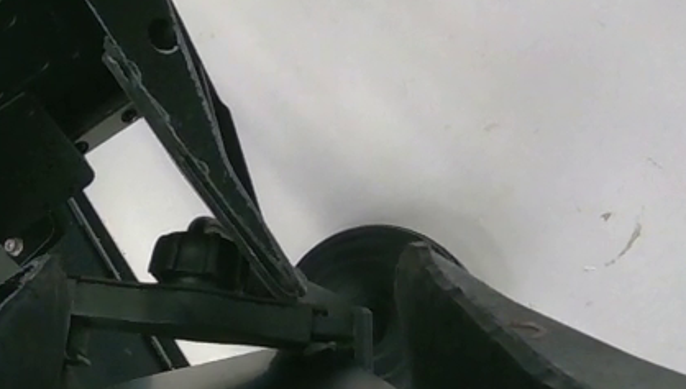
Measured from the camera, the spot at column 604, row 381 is 8.4 centimetres away.
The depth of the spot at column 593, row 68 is 41.2 centimetres.
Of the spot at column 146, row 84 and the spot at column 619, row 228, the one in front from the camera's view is the spot at column 146, row 84.
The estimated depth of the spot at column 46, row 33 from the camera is 18.5 centimetres.
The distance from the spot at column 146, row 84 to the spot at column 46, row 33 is 3.5 centimetres.
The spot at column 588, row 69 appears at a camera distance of 41.3 centimetres.
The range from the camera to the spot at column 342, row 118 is 45.1 centimetres.
